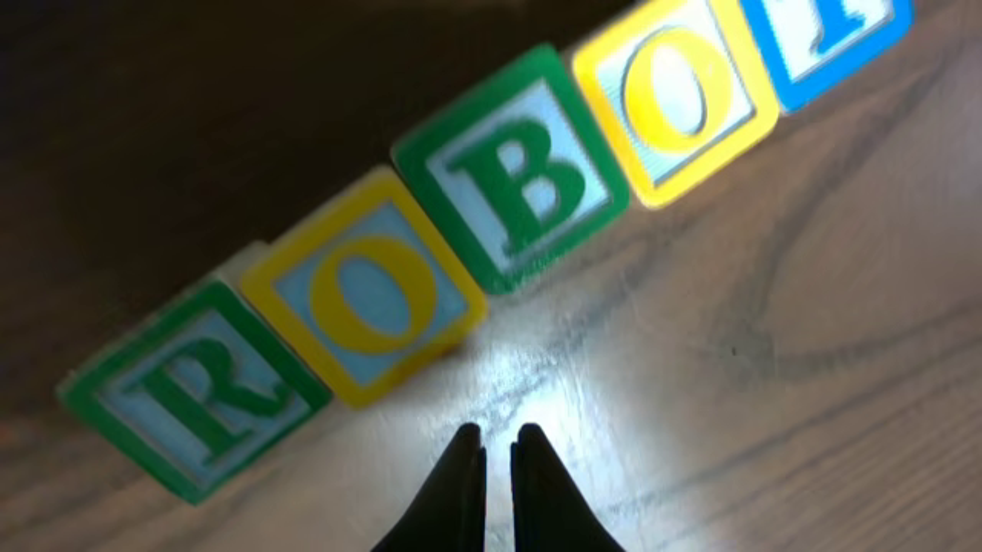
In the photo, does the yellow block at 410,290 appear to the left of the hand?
Yes.

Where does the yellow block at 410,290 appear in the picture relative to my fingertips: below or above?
Above.

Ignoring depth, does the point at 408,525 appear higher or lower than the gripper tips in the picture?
Lower.

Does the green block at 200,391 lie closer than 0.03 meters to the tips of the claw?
No.

